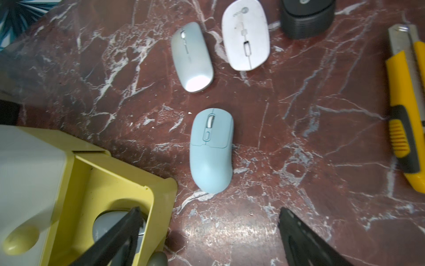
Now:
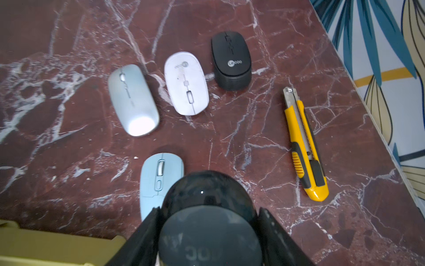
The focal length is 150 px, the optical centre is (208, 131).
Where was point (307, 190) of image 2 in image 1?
[410, 177]
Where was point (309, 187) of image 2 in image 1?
[415, 172]
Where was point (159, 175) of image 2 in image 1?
[208, 127]
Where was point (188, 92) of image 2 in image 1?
[245, 42]
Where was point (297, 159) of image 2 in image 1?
[399, 130]
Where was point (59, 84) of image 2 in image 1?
[137, 49]
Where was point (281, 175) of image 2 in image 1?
[364, 151]
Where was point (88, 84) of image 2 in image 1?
[156, 47]
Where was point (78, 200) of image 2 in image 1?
[145, 143]
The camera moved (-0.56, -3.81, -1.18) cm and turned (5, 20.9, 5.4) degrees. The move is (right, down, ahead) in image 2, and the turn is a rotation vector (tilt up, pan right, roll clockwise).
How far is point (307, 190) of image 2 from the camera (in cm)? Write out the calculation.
Match in image 1: (410, 177)
Lens distortion: small
Without the rotation = (410, 177) rotated by (-5, -20.9, -5.4) degrees = (308, 164)
Disparity in y = 164 - 190 = -26 px
Pixels from centre = 164 - 131 = 33 px
Depth = (focal length * move down - pixels from centre * move ahead) / disparity = (150 * (-3.81) - 33 * (-1.18)) / (-26) = (-571.5 - (-38.94)) / (-26) = -532.56 / (-26) = 20.5 cm
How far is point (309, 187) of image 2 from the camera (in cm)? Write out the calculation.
Match in image 1: (415, 172)
Lens distortion: small
Without the rotation = (415, 172) rotated by (-5, -20.9, -5.4) degrees = (310, 160)
Disparity in y = 160 - 187 = -27 px
Pixels from centre = 160 - 131 = 29 px
Depth = (focal length * move down - pixels from centre * move ahead) / disparity = (150 * (-3.81) - 29 * (-1.18)) / (-27) = (-571.5 - (-34.22)) / (-27) = -537.28 / (-27) = 19.9 cm
